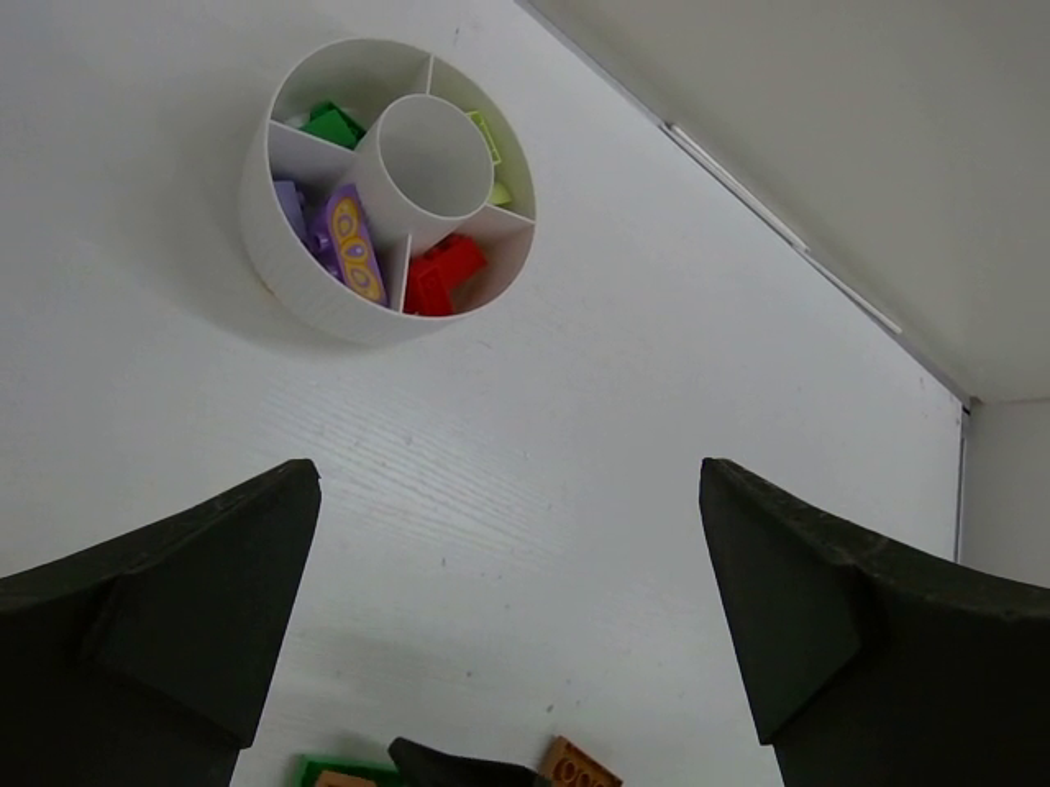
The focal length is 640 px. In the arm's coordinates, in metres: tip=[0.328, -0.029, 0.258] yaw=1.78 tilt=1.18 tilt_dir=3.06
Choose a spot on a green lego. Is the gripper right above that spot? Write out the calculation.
Green lego: pixel (330, 123)
Spot straight below the gripper: (265, 508)
Gap right in the image ≈ 0.003 m
Gap up in the image ≈ 0.198 m
Image right, in the arm's axes = (cos(yaw), sin(yaw)) = (cos(1.78), sin(1.78)) = (-0.208, 0.978)
Image up, in the arm's axes = (-sin(yaw), cos(yaw)) = (-0.978, -0.208)
Move = gap right * image right + gap up * image up = 0.003 * (-0.208, 0.978) + 0.198 * (-0.978, -0.208) = (-0.194, -0.038) m
New position = tip + move = (0.328, -0.029) + (-0.194, -0.038) = (0.134, -0.067) m
Distance to move = sqrt((-0.194)^2 + (-0.038)^2) = 0.198 m
Lined up (within 0.02 m)? 0.198 >= 0.02, so no
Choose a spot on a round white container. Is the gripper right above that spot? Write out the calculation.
Round white container: pixel (420, 164)
Spot straight below the gripper: (265, 508)
Gap right in the image ≈ 0.050 m
Gap up in the image ≈ 0.183 m
Image right, in the arm's axes = (cos(yaw), sin(yaw)) = (cos(1.78), sin(1.78)) = (-0.208, 0.978)
Image up, in the arm's axes = (-sin(yaw), cos(yaw)) = (-0.978, -0.208)
Move = gap right * image right + gap up * image up = 0.050 * (-0.208, 0.978) + 0.183 * (-0.978, -0.208) = (-0.189, 0.011) m
New position = tip + move = (0.328, -0.029) + (-0.189, 0.011) = (0.139, -0.018) m
Distance to move = sqrt((-0.189)^2 + 0.011^2) = 0.189 m
Lined up (within 0.02 m)? 0.189 >= 0.02, so no
